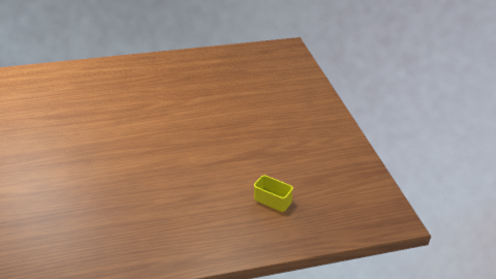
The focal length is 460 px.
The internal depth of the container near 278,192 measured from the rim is 0.036 meters.
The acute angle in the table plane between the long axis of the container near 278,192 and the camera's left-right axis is 33°.
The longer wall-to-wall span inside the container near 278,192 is 0.070 meters.
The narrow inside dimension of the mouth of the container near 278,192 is 0.038 meters.
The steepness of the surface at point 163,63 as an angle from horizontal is 0°.
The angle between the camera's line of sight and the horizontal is 37°.
